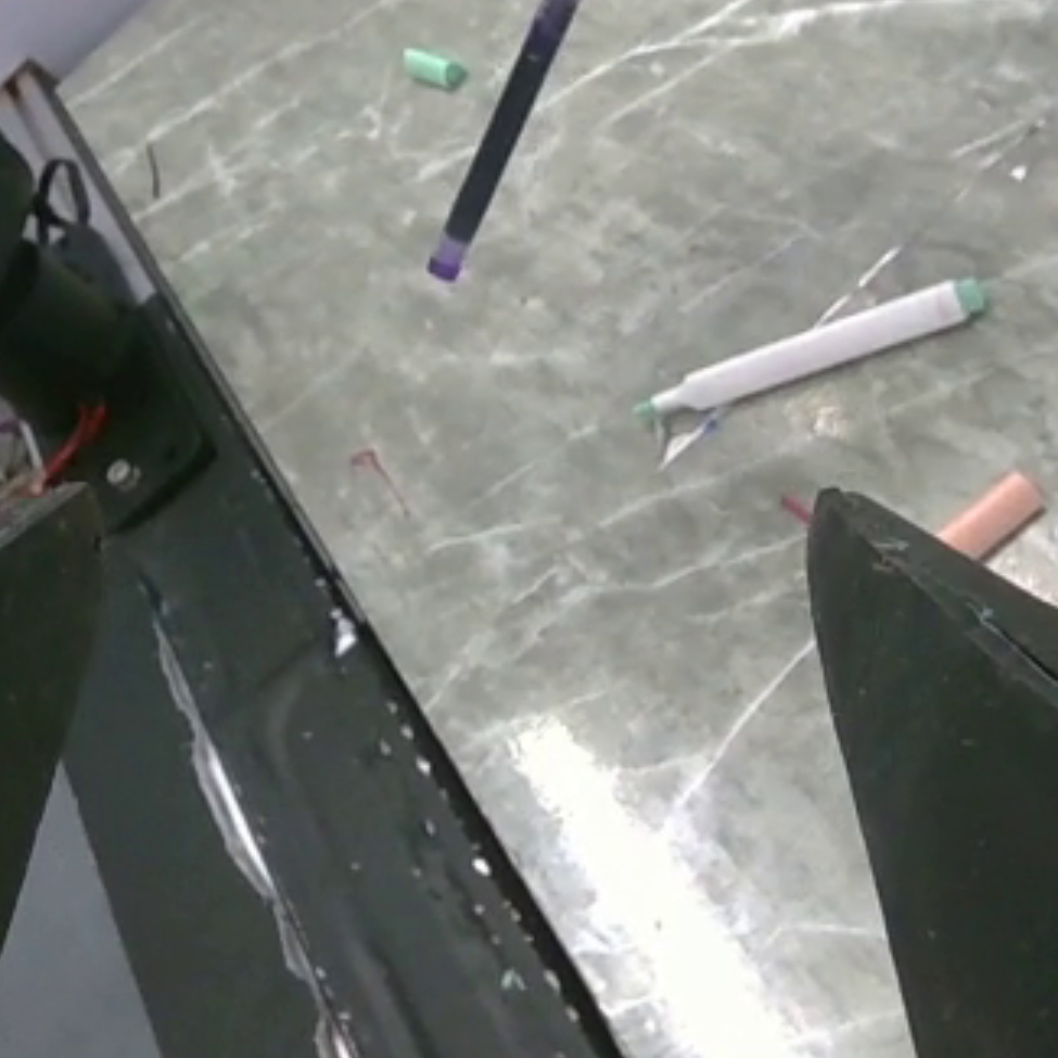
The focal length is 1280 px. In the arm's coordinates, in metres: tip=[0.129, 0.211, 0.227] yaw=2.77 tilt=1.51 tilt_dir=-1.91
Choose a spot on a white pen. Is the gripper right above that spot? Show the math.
White pen: at (900, 320)
Where the gripper would land: (940, 913)
Offset right in the picture ≈ 0.021 m (measured in the arm's xy plane; from this camera angle, the point appears left of the landing spot)
Offset up in the picture ≈ 0.166 m
Picture right, in the arm's axes = (cos(yaw), sin(yaw)) = (cos(2.77), sin(2.77)) = (-0.932, 0.363)
Picture up, in the arm's axes = (-sin(yaw), cos(yaw)) = (-0.363, -0.932)
Move = offset right × picture right + offset up × picture up = 0.021 × (-0.932, 0.363) + 0.166 × (-0.363, -0.932) = (-0.080, -0.147) m
New position = tip + move = (0.129, 0.211) + (-0.080, -0.147) = (0.049, 0.064) m
Distance to move = √((-0.080)² + (-0.147)²) = 0.167 m
Lined up (within 0.02 m)? 0.167 ≥ 0.02, so no
